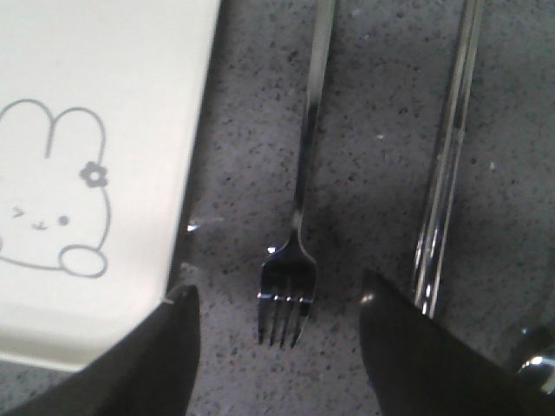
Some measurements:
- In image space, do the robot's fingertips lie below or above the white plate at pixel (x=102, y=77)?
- Below.
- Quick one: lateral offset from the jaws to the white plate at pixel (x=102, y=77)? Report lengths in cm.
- Left 7.7 cm.
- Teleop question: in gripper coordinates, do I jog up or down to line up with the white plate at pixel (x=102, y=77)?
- Up.
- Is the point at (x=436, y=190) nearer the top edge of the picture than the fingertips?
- Yes.
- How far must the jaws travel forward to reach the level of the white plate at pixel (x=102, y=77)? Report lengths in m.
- Around 0.092 m.
